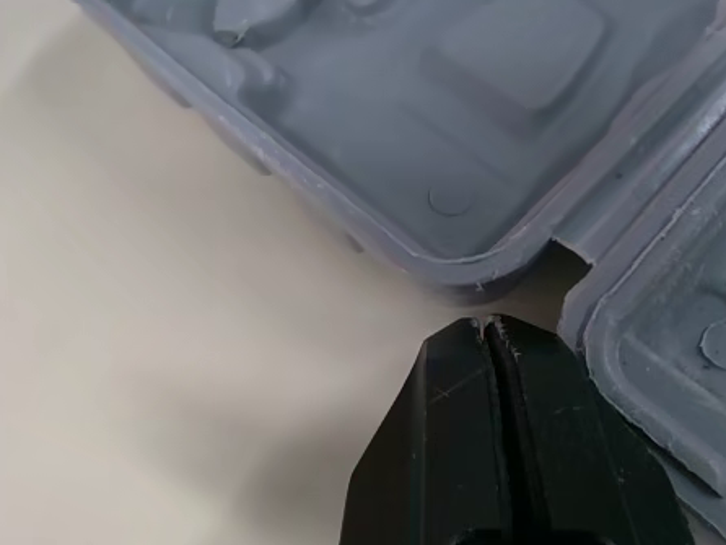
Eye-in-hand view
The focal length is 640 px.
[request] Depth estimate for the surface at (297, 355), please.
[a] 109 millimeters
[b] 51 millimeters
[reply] [a] 109 millimeters
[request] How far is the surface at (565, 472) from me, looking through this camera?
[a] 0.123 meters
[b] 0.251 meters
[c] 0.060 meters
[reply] [c] 0.060 meters
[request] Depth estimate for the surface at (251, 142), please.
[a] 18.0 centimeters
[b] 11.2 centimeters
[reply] [b] 11.2 centimeters
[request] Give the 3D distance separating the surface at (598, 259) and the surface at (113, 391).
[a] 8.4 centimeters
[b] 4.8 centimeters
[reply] [a] 8.4 centimeters
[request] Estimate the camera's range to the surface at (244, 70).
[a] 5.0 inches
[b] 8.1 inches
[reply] [a] 5.0 inches
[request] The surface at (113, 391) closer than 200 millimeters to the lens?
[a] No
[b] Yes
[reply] [b] Yes
